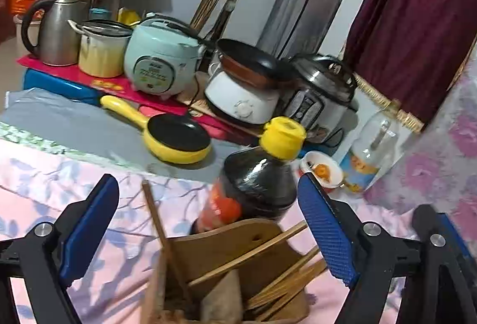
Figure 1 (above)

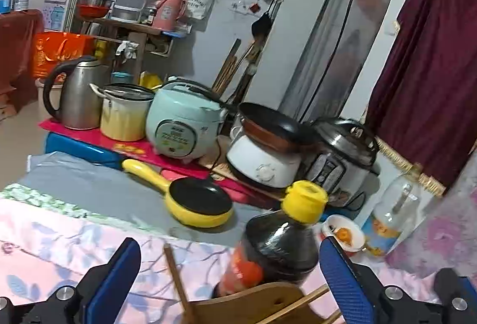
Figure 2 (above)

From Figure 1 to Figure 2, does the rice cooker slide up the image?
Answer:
No
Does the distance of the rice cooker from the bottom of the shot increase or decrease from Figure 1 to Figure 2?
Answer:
Decrease
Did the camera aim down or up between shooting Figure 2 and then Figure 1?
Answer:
Down
